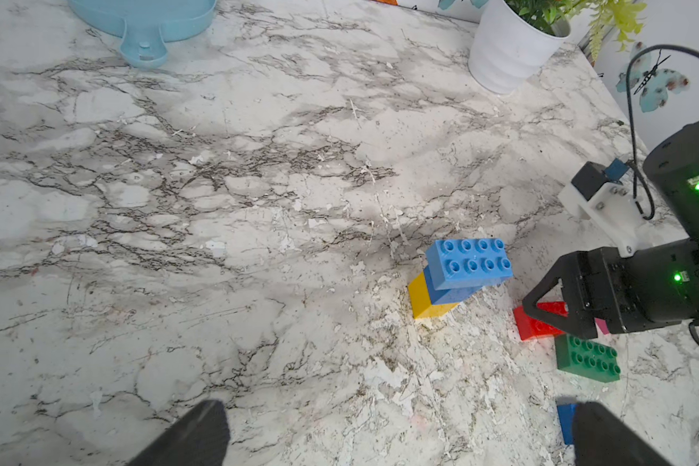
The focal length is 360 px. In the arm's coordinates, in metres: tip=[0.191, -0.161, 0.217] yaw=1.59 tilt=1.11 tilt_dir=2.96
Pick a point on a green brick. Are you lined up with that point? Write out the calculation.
Green brick: at (589, 356)
Spot straight below the gripper: (289, 452)
Gap right in the image ≈ 0.281 m
Gap up in the image ≈ 0.078 m
Image right, in the arm's axes = (cos(yaw), sin(yaw)) = (cos(1.59), sin(1.59)) = (-0.019, 1.000)
Image up, in the arm's axes = (-sin(yaw), cos(yaw)) = (-1.000, -0.019)
Move = gap right · image right + gap up · image up = 0.281 · (-0.019, 1.000) + 0.078 · (-1.000, -0.019) = (-0.083, 0.280) m
New position = tip + move = (0.191, -0.161) + (-0.083, 0.280) = (0.108, 0.119) m
Length of the move = √((-0.083)² + 0.280²) = 0.292 m
Lined up (within 0.02 m)? 0.292 ≥ 0.02, so no
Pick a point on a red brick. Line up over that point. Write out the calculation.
Red brick: at (533, 327)
Spot straight below the gripper: (289, 452)
Gap right in the image ≈ 0.220 m
Gap up in the image ≈ 0.100 m
Image right, in the arm's axes = (cos(yaw), sin(yaw)) = (cos(1.59), sin(1.59)) = (-0.019, 1.000)
Image up, in the arm's axes = (-sin(yaw), cos(yaw)) = (-1.000, -0.019)
Move = gap right · image right + gap up · image up = 0.220 · (-0.019, 1.000) + 0.100 · (-1.000, -0.019) = (-0.104, 0.218) m
New position = tip + move = (0.191, -0.161) + (-0.104, 0.218) = (0.087, 0.057) m
Length of the move = √((-0.104)² + 0.218²) = 0.242 m
Lined up already (within 0.02 m)? 0.242 ≥ 0.02, so no
